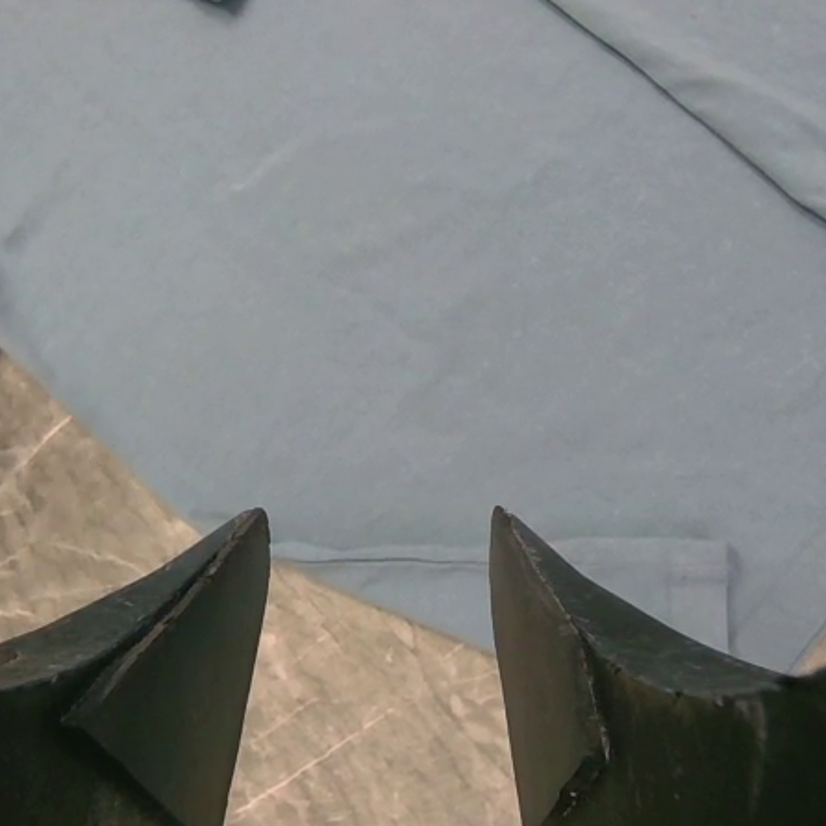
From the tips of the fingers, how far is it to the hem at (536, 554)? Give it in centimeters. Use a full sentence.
The separation between the fingertips and the hem at (536, 554) measures 4.3 centimeters.

